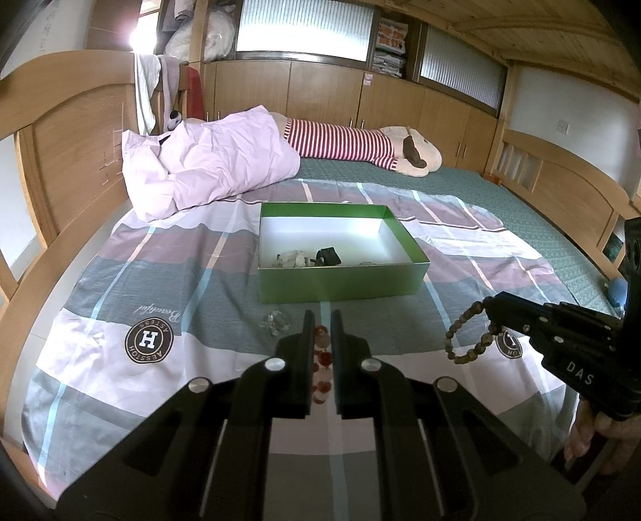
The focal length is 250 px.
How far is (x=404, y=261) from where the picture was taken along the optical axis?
46.0cm

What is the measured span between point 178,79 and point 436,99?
134.4 cm

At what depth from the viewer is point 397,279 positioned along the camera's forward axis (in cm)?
38.2

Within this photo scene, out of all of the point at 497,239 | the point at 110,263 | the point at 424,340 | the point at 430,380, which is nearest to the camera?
the point at 430,380

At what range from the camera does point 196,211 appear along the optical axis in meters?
0.55

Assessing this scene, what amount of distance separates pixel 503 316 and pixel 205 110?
138.2cm

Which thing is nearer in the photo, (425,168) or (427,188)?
(427,188)

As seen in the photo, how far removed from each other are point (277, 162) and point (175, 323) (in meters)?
0.55

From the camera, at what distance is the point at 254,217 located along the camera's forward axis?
561 mm

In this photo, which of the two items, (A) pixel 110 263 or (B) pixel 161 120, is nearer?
(A) pixel 110 263

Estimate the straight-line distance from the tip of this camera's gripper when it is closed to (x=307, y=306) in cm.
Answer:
24.6

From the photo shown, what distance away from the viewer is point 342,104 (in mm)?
1120

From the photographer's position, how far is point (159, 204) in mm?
481

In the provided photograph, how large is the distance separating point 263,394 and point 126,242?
0.56m

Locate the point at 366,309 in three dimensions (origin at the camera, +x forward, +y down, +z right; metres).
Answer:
(0.380, 0.087, 0.073)

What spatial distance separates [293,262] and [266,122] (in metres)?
0.56

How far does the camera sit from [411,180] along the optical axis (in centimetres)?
95.9

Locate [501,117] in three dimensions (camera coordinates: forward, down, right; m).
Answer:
(1.167, -0.959, 1.266)

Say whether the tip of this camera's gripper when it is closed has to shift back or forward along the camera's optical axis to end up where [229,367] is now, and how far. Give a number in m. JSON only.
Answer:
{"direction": "forward", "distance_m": 0.139}

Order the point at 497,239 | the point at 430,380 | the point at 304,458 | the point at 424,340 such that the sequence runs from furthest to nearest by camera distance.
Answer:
1. the point at 497,239
2. the point at 424,340
3. the point at 430,380
4. the point at 304,458

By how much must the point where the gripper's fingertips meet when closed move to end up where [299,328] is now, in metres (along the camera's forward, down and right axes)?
(0.204, 0.069, -0.029)

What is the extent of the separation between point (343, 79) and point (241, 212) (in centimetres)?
97.6

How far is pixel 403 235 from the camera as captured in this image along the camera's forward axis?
0.46m

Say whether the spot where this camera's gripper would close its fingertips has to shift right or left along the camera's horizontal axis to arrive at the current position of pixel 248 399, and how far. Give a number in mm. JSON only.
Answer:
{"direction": "left", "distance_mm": 21}

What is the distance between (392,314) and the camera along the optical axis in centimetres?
37.7

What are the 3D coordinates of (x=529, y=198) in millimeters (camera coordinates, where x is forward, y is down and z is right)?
(1090, -345, 1299)

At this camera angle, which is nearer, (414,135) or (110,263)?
(110,263)
